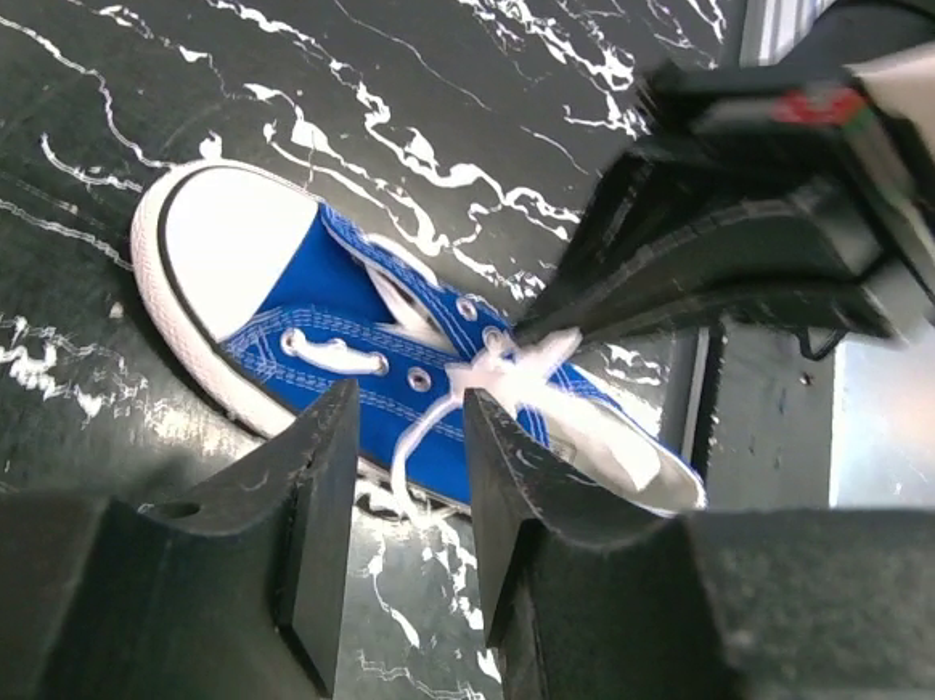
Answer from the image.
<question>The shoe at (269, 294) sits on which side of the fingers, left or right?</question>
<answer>It's left for the shoe.</answer>
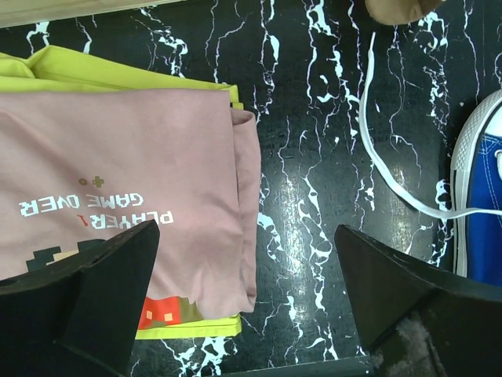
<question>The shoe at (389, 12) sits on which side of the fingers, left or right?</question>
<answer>It's right for the shoe at (389, 12).</answer>
